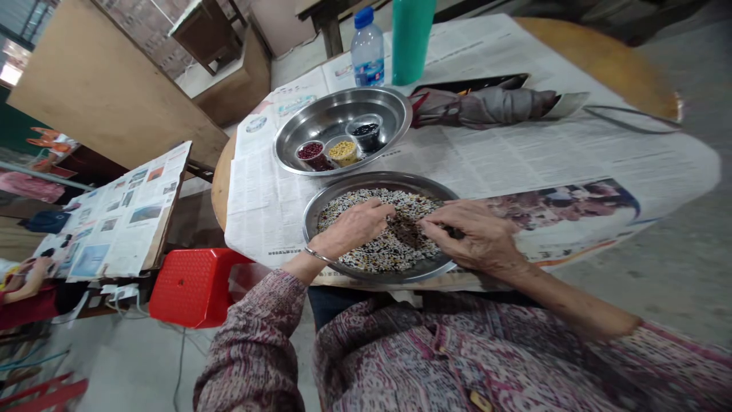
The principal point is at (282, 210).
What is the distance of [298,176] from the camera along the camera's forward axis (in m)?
0.455

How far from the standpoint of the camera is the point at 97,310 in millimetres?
1487

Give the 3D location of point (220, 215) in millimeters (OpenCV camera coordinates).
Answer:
(-188, 22, 557)

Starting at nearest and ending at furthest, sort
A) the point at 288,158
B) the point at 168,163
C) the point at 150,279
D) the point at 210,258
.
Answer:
the point at 288,158
the point at 210,258
the point at 150,279
the point at 168,163

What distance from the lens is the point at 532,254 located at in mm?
247

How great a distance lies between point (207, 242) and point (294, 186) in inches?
42.94

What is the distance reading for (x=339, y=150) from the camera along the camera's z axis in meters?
0.367

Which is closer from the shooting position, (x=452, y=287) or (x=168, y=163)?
(x=452, y=287)

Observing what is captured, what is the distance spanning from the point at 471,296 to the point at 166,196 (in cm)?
110.7

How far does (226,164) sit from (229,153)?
2.45 inches

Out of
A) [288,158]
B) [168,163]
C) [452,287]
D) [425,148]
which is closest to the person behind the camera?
[452,287]

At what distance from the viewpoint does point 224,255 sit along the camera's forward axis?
609 mm

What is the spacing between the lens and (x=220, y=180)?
0.626m

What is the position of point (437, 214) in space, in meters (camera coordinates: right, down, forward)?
(0.209, 0.008, 0.247)

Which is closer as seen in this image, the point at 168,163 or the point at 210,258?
the point at 210,258

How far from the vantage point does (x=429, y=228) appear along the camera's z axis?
246mm

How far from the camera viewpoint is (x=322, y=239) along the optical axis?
27.9cm

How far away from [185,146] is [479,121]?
1.172 meters

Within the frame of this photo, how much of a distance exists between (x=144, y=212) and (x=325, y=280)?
3.344 ft

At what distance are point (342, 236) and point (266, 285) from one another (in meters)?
0.141

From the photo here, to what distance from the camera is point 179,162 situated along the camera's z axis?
3.210 ft

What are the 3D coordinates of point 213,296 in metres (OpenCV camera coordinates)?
(-0.211, 0.350, 0.557)
